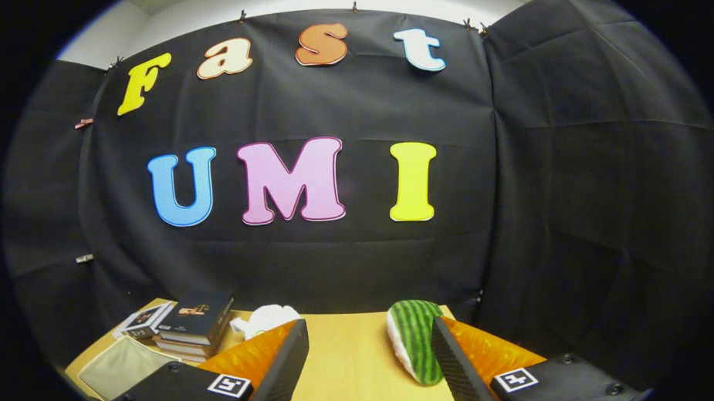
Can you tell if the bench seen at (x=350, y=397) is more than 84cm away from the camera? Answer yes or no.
no
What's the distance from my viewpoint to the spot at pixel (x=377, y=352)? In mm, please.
around 504mm
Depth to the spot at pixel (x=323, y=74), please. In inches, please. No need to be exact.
around 32in
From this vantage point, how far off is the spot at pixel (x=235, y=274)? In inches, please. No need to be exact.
around 32in
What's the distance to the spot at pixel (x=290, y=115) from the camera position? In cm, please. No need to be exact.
around 80cm
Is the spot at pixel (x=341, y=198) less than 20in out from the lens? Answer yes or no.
no
